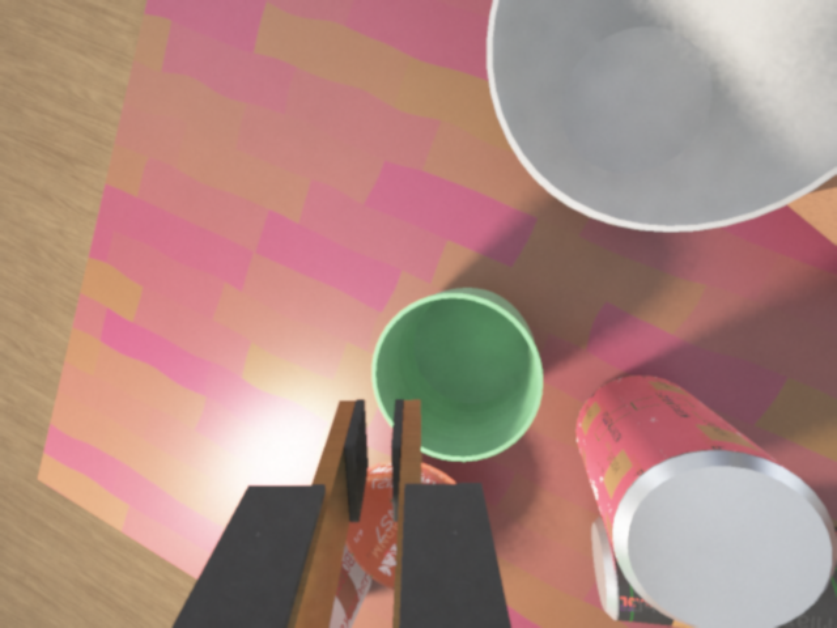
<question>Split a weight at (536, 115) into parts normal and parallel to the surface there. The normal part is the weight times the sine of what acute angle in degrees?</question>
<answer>32°</answer>
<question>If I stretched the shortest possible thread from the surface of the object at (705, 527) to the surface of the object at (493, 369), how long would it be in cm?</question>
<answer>3.7 cm</answer>
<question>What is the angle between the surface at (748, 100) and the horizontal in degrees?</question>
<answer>56°</answer>
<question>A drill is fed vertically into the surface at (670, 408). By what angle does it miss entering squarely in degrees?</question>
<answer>90°</answer>
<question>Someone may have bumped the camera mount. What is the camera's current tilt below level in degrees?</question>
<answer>75°</answer>
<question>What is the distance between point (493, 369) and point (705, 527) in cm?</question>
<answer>13.8 cm</answer>
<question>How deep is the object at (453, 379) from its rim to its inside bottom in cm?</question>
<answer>7.3 cm</answer>
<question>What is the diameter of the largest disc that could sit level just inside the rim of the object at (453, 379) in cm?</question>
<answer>8.0 cm</answer>
